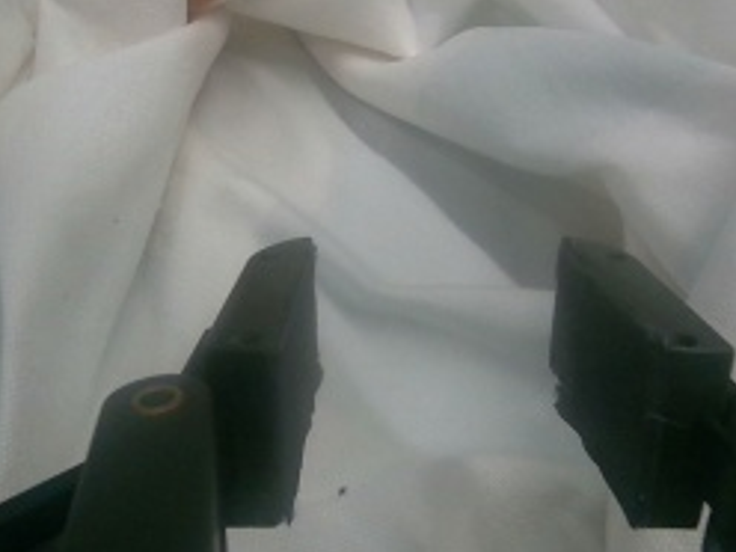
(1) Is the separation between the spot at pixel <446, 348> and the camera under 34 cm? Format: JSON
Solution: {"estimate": true}
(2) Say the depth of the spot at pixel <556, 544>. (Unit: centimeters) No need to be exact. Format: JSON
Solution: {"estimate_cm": 14}
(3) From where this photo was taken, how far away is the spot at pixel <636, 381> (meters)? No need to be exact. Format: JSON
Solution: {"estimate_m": 0.08}
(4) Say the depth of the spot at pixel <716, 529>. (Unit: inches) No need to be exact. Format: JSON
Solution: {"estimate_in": 3}
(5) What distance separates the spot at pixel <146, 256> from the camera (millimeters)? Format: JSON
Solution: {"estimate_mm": 181}
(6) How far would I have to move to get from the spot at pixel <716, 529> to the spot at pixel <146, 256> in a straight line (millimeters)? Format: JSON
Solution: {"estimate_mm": 152}
